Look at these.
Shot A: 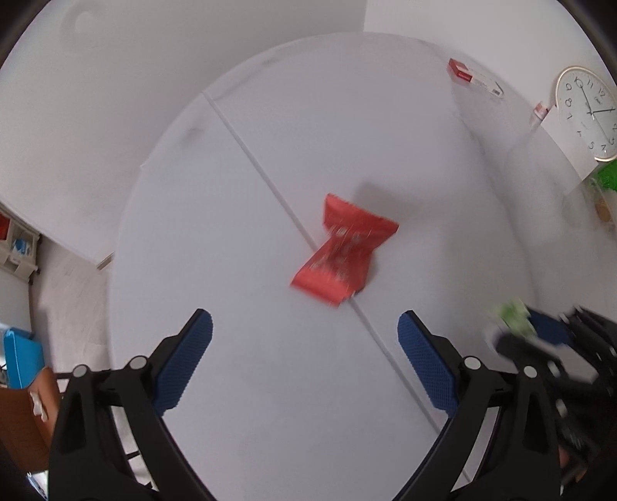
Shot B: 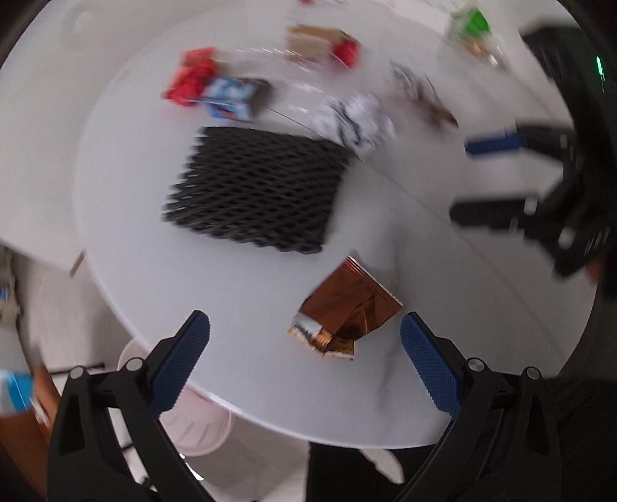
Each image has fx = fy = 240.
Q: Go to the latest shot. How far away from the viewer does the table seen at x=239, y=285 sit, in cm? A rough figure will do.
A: 16
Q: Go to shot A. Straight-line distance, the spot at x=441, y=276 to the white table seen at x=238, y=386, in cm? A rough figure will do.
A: 16
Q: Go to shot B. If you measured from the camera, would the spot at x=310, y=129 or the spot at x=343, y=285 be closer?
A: spot at x=343, y=285
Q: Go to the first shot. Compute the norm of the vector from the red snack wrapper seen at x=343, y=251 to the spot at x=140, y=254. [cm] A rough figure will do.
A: 16
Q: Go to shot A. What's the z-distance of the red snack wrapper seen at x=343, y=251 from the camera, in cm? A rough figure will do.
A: 15
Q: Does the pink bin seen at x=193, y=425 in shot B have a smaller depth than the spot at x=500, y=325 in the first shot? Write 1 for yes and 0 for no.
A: 0
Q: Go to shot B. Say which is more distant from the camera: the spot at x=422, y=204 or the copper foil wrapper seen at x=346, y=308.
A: spot at x=422, y=204
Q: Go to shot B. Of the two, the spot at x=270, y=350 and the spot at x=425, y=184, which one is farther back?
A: spot at x=425, y=184
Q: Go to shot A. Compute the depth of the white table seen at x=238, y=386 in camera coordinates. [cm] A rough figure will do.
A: 13
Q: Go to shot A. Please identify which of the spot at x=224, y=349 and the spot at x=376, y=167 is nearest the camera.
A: spot at x=224, y=349
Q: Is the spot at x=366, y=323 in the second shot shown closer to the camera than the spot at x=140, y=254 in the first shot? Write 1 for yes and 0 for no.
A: 1
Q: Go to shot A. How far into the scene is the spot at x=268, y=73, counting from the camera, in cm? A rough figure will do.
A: 26
